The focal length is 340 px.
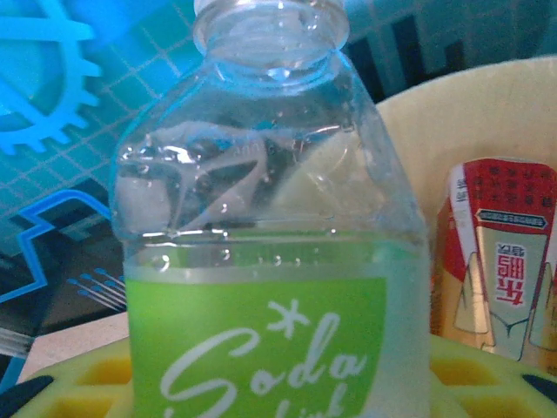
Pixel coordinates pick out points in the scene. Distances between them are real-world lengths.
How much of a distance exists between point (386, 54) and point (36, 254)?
0.604m

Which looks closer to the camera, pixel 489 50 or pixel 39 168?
pixel 489 50

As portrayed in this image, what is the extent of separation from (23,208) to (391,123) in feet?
1.655

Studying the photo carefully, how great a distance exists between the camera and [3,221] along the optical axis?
49.9 centimetres

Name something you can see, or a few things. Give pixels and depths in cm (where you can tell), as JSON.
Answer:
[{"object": "green-label soda bottle", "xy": [261, 261]}, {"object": "red-label bottle", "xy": [503, 252], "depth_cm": 19.2}]

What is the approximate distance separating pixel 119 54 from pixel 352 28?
219mm

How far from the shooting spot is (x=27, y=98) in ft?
1.159

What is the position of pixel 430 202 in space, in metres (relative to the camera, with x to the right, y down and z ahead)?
(0.138, -0.009, 0.311)

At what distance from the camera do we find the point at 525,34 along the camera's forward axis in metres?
0.314

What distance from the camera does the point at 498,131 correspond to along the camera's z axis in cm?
24.3

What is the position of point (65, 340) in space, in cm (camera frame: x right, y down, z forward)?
(-46.9, 28.1, 73.8)

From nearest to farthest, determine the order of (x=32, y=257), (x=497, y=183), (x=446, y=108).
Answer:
(x=497, y=183) < (x=446, y=108) < (x=32, y=257)

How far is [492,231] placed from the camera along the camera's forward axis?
197 mm

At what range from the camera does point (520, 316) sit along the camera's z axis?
7.04 inches

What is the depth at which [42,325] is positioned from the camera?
77.2cm

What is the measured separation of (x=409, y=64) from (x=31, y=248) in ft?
2.004

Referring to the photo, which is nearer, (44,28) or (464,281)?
(464,281)

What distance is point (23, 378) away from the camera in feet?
2.394
